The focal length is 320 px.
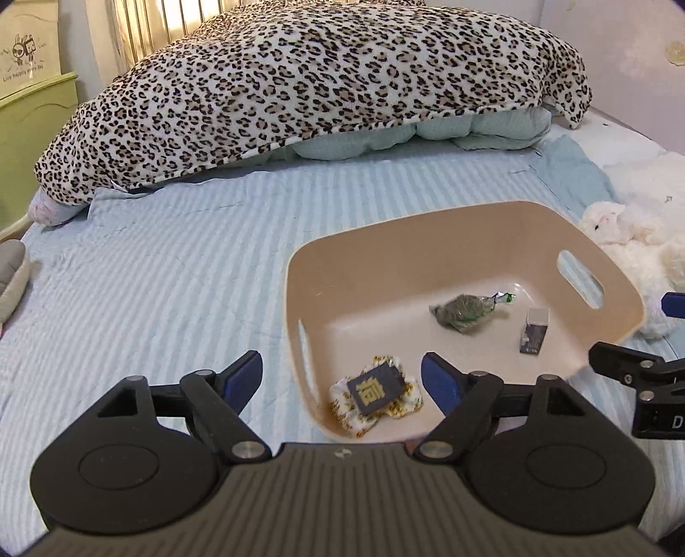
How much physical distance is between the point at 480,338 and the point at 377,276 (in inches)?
5.11

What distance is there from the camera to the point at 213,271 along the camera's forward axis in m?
0.430

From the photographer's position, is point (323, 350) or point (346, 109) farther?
point (346, 109)

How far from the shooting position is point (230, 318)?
363mm

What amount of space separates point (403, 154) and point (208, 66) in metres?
0.494

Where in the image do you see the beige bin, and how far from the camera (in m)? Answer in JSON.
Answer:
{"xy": [385, 240], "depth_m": 0.307}

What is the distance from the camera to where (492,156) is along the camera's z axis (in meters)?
0.659

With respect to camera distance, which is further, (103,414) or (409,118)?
(409,118)

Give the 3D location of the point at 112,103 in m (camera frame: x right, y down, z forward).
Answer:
(-0.571, -0.433, 0.543)

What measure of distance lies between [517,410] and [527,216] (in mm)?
295

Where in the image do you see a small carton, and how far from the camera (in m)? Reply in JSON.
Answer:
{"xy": [534, 331], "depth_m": 0.270}

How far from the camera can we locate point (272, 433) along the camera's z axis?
260 mm

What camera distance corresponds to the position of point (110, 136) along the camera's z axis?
0.557 metres

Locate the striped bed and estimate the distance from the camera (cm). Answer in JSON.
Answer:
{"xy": [150, 279], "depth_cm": 42.8}

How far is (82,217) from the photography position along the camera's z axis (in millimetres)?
640

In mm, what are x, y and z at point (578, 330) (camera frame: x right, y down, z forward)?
(254, 56, 277)

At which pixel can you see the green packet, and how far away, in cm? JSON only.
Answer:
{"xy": [465, 307], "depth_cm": 31.6}

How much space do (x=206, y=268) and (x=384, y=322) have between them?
0.878 feet

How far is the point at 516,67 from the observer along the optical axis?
20.08 inches

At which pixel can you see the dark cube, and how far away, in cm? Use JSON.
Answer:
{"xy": [376, 389], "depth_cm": 24.7}

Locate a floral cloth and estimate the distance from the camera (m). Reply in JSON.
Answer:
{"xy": [409, 401], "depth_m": 0.264}

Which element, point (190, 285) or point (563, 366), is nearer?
point (563, 366)

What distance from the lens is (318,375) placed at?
0.943 ft
